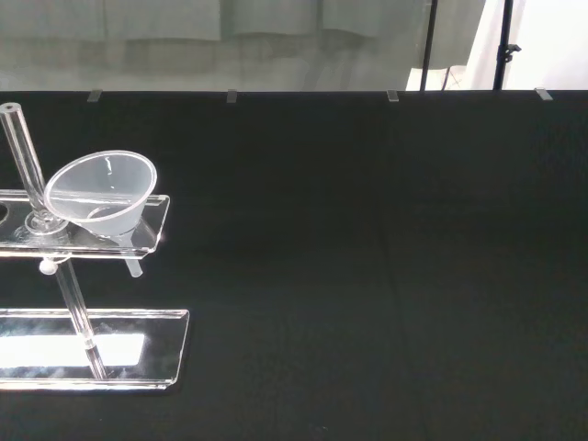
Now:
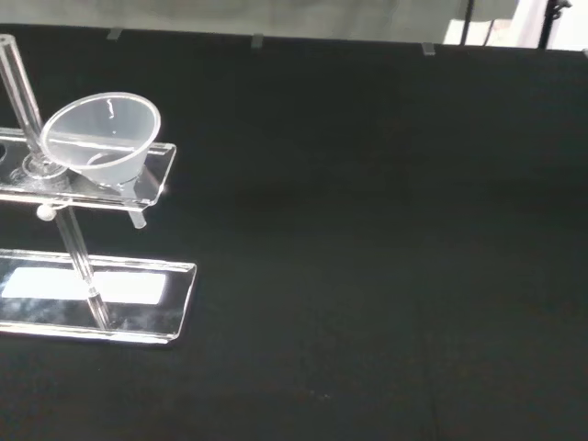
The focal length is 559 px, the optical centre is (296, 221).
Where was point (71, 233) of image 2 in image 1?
[69, 287]
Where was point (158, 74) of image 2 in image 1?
[139, 132]
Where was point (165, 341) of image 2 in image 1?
[164, 386]
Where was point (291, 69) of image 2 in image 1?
[266, 121]
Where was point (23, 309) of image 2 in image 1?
[22, 365]
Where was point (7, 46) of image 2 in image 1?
[14, 113]
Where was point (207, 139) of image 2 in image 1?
[190, 190]
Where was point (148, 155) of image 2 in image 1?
[145, 207]
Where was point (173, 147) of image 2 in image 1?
[166, 198]
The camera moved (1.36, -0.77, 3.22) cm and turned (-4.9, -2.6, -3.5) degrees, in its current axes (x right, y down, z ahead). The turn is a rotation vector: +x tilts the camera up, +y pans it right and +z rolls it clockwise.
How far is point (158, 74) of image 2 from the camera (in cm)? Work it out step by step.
In image 1: (139, 132)
Lens distortion: small
With the camera's turn undone = (139, 132) rotated by (4.9, 2.6, 3.5) degrees = (171, 75)
Disparity in x = 171 − 158 = 13 px
Pixels from centre = 171 − 296 = -125 px
Depth = (focal length × move right − pixels from centre × move ahead) / disparity = (559 × 1.36 − (-125) × 3.22) / 13 = (760.24 − (-402.5)) / 13 = 1162.74 / 13 = 89.4 cm
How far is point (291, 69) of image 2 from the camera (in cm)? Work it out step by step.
In image 1: (266, 121)
Lens distortion: small
With the camera's turn undone = (266, 121) rotated by (4.9, 2.6, 3.5) degrees = (299, 70)
Disparity in x = 299 − 291 = 8 px, too small to triangulate
Depth by eye ≈ 91.8 cm
